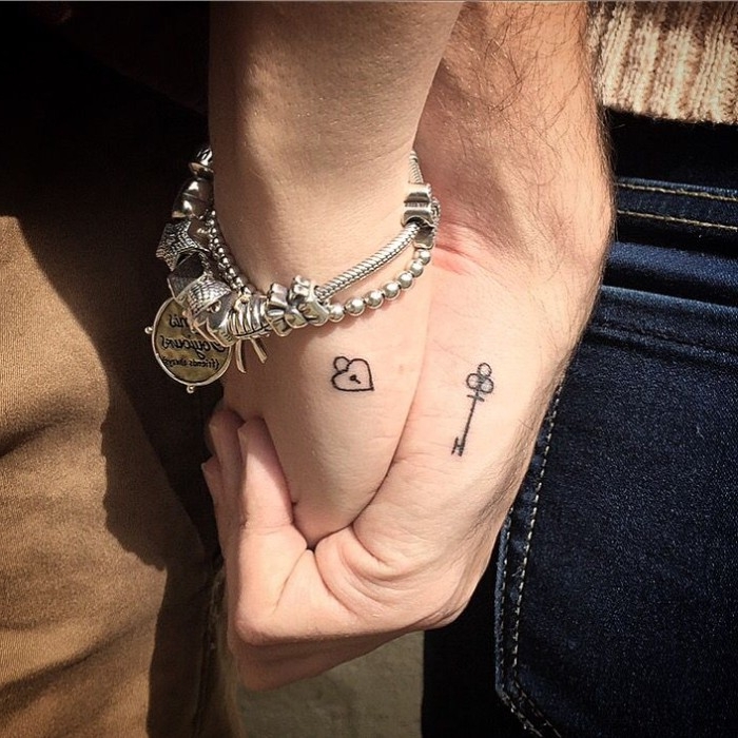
Let me know whether the surface at <564, 24> is farther from the camera than 10cm.
Answer: yes
Please compute the straight-line distance between the round engraved charm at <186, 349> and the beaded bracelet at <250, 310>. Use cm.
Answer: approximately 3.1cm
Hey, which is nearer the camera, the surface at <183, 554> or the surface at <494, 291>?
Answer: the surface at <494, 291>
